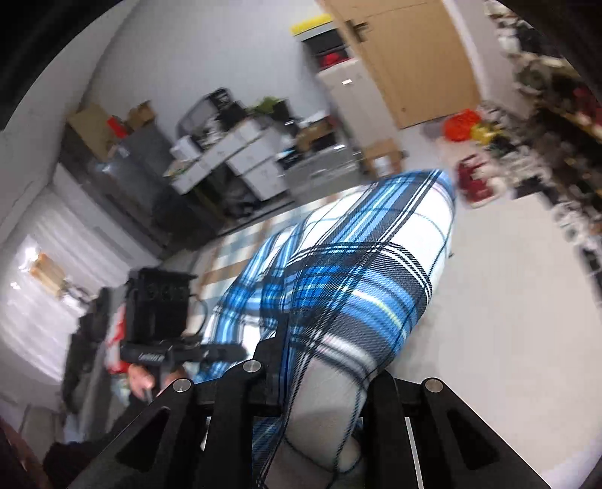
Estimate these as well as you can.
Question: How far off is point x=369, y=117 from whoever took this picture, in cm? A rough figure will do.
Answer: The depth is 118 cm.

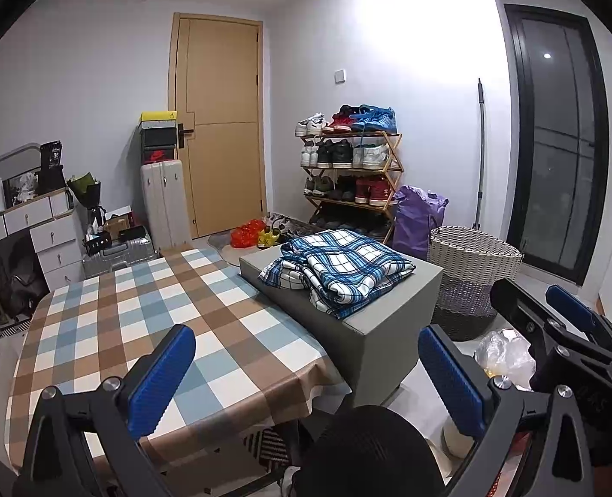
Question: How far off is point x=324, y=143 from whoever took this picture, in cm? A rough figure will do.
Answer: The depth is 144 cm.

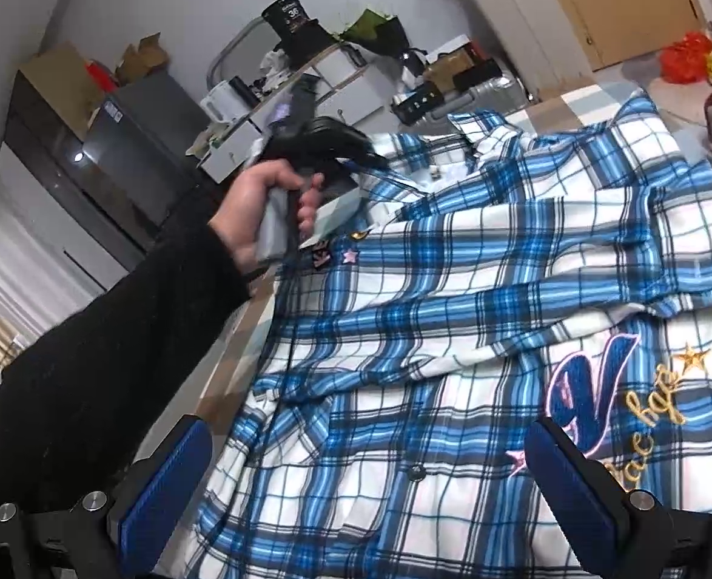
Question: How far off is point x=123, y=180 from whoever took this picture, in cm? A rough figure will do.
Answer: The depth is 191 cm.

